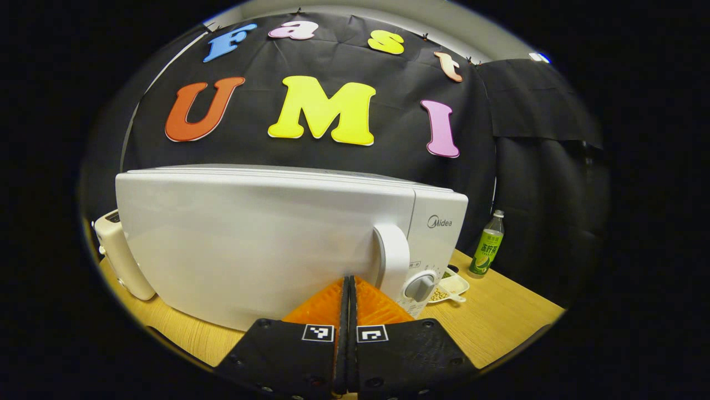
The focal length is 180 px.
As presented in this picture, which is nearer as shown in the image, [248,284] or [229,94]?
[248,284]

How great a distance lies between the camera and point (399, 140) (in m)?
0.56

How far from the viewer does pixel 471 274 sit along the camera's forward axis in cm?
35.7

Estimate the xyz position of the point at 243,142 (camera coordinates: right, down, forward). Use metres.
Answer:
(-0.335, -0.209, 0.441)

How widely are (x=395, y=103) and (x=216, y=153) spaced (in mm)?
640

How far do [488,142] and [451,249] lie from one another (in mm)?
870

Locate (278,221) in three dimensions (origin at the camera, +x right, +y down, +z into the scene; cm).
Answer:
(-4.9, 1.4, 10.9)

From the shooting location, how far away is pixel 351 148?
1.747 ft

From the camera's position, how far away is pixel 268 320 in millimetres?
61

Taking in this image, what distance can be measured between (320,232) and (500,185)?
0.94 m

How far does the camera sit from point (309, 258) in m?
0.12

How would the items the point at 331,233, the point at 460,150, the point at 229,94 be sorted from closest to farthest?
the point at 331,233 < the point at 229,94 < the point at 460,150

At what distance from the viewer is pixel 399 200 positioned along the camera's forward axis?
0.13 m

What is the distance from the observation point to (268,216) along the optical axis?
106 mm

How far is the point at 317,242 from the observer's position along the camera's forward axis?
11.9cm

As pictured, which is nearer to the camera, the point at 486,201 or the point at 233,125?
the point at 233,125

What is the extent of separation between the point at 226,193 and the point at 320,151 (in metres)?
0.45

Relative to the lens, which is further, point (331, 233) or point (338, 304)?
point (331, 233)

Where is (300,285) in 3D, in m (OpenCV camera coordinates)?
(-0.042, 0.075, 0.125)

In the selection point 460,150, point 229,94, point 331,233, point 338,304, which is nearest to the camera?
point 338,304

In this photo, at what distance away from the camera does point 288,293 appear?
124 mm

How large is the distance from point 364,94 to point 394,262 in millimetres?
629

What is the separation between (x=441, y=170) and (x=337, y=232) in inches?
24.36
